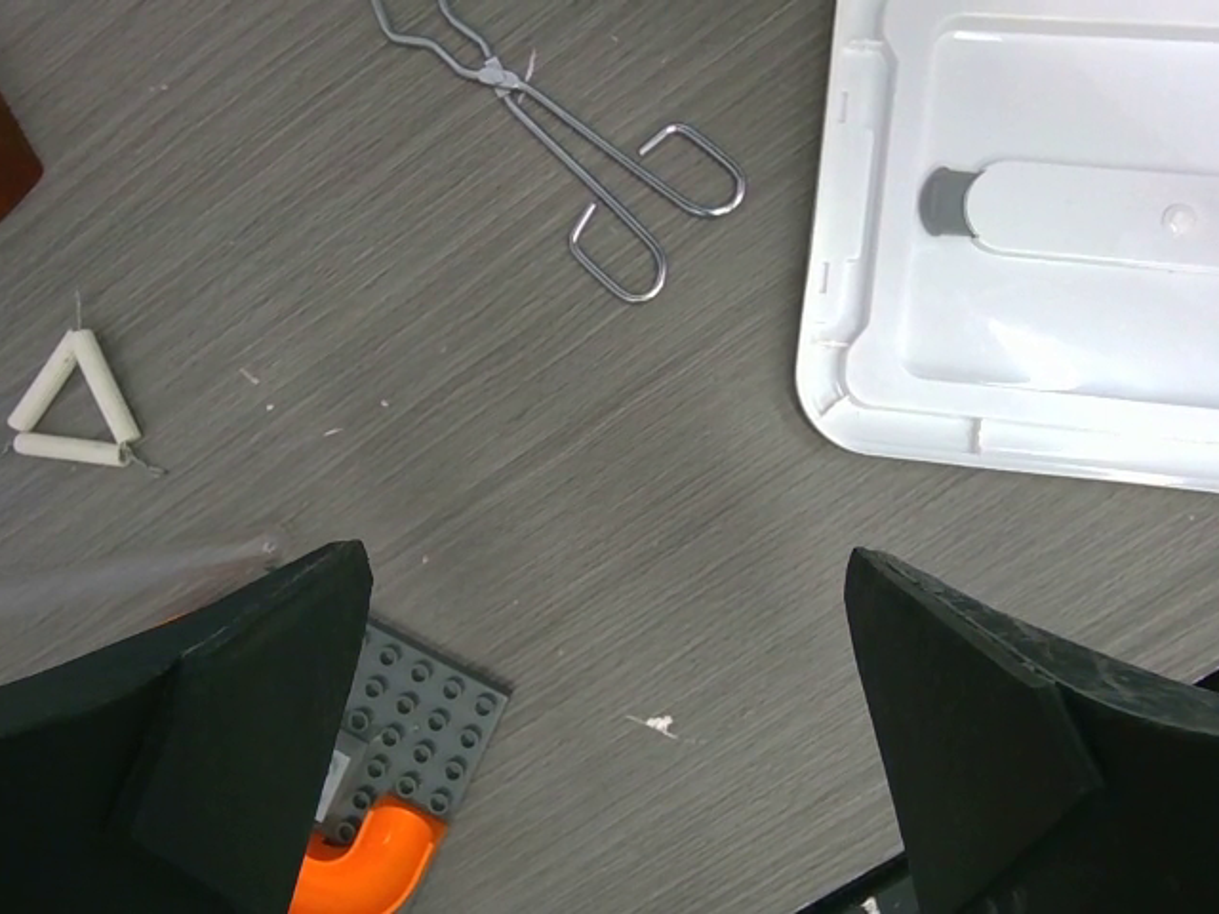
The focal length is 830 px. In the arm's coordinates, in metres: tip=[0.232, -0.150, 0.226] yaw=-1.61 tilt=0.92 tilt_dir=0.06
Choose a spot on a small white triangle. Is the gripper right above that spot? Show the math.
Small white triangle: at (77, 351)
Spot straight below the gripper: (669, 523)
Offset right in the picture ≈ -0.271 m
Offset up in the picture ≈ 0.076 m
Picture right, in the arm's axes = (cos(yaw), sin(yaw)) = (cos(-1.61), sin(-1.61)) = (-0.039, -0.999)
Picture up, in the arm's axes = (-sin(yaw), cos(yaw)) = (0.999, -0.039)
Move = offset right * picture right + offset up * picture up = -0.271 * (-0.039, -0.999) + 0.076 * (0.999, -0.039) = (0.086, 0.268) m
Goal = tip + move = (0.232, -0.150) + (0.086, 0.268) = (0.318, 0.118) m
Length of the move = sqrt(0.086^2 + 0.268^2) = 0.281 m
Lined up (within 0.02 m)? 0.281 >= 0.02, so no
